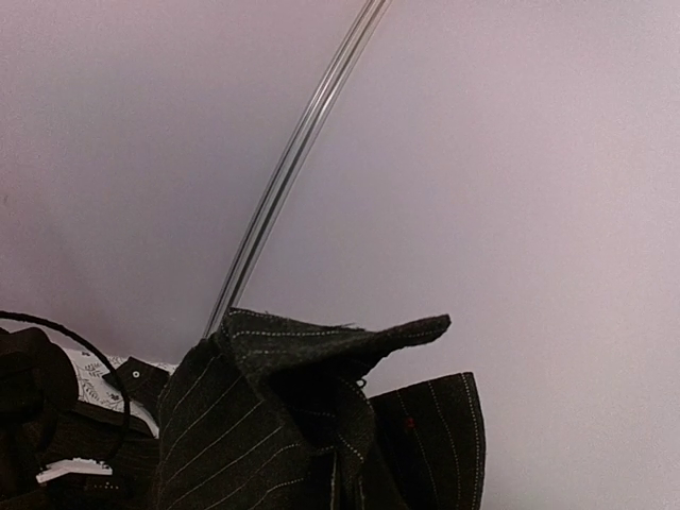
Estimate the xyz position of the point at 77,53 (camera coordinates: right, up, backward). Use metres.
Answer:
(-0.366, 0.276, -0.355)

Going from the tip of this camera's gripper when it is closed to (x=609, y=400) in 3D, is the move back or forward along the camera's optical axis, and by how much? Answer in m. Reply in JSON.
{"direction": "forward", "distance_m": 0.134}

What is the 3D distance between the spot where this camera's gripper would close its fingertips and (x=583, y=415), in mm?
265

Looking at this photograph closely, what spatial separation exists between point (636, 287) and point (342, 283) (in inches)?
13.80

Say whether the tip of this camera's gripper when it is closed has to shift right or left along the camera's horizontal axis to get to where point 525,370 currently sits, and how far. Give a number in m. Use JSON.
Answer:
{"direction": "right", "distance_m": 0.165}

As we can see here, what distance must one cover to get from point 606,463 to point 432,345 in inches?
8.41

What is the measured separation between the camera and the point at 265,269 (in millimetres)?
621

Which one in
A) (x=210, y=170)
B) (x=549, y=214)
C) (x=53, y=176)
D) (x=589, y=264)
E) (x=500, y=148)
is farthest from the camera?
(x=210, y=170)

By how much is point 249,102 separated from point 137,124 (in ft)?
0.617

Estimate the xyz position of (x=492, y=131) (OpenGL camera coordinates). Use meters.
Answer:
(0.175, 0.142, -0.381)

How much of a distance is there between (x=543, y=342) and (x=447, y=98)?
0.328 m

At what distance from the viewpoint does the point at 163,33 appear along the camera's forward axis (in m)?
0.419

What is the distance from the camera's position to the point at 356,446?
7.1 cm

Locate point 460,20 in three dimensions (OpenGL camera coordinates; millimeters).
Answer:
(181, 355, -456)

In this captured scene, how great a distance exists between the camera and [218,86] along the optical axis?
20.09 inches

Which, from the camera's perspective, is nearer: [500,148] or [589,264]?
[589,264]

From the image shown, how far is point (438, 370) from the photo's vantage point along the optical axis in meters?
0.352

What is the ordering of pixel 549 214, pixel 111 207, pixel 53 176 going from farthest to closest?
pixel 111 207
pixel 53 176
pixel 549 214

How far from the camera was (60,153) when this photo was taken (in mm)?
397

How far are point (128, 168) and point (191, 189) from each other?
11.4cm

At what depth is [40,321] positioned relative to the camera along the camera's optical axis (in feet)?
1.398

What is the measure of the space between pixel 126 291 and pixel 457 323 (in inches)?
20.41

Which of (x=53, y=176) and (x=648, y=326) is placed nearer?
(x=648, y=326)

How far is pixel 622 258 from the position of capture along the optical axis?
25.1 centimetres

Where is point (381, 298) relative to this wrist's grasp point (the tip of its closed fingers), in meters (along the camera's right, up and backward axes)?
(0.046, -0.001, -0.336)

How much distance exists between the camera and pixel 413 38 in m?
0.518

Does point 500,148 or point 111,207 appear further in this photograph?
point 111,207
